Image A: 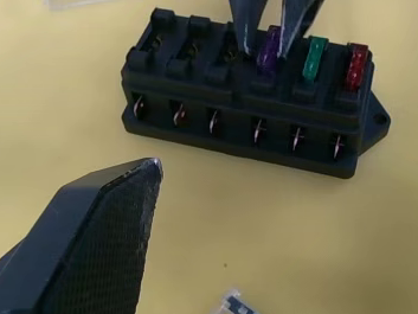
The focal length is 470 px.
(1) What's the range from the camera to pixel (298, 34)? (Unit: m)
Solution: 0.165
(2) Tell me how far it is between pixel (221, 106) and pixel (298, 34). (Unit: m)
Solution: 0.039
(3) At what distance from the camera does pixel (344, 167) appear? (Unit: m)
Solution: 0.169
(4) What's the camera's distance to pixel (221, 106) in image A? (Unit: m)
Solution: 0.173
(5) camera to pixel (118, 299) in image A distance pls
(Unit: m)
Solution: 0.080
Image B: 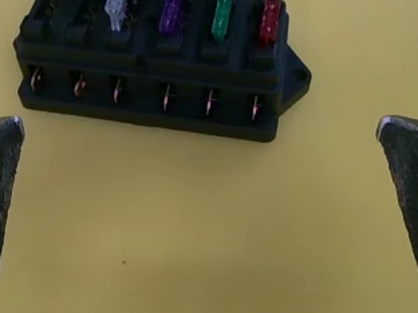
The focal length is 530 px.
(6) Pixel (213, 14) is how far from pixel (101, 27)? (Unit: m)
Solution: 0.039
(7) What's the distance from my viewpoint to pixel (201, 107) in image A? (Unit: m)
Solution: 0.178
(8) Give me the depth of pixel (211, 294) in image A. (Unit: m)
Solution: 0.156
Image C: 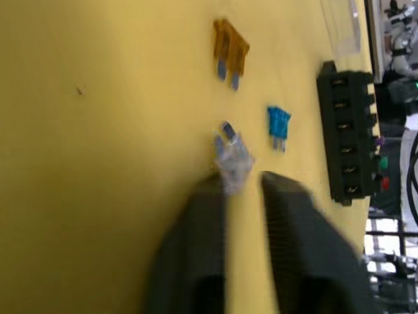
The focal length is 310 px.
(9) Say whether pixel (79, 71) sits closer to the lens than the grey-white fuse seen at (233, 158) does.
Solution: Yes.
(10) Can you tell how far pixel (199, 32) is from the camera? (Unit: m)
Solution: 0.101
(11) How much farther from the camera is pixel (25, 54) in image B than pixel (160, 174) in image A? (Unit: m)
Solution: 0.068
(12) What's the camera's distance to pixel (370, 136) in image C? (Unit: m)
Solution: 0.213
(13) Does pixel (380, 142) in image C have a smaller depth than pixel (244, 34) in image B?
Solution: No.
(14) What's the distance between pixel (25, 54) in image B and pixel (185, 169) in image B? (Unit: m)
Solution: 0.069
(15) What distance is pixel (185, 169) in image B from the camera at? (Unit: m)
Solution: 0.185
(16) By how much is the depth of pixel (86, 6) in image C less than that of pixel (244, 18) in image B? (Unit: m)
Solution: 0.114
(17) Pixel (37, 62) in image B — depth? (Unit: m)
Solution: 0.178
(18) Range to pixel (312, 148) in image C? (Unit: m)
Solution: 0.197
